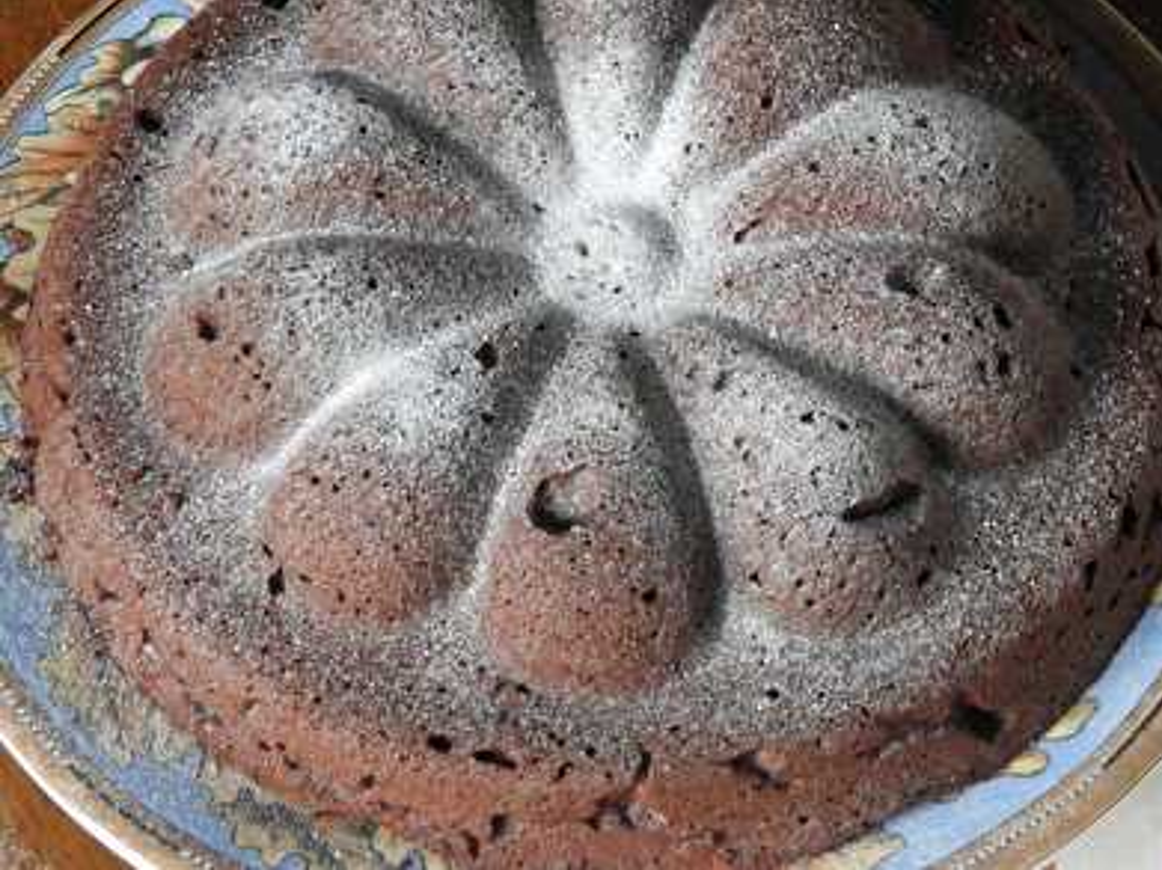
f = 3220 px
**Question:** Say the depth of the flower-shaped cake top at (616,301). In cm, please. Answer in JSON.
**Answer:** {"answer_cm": 65.5}

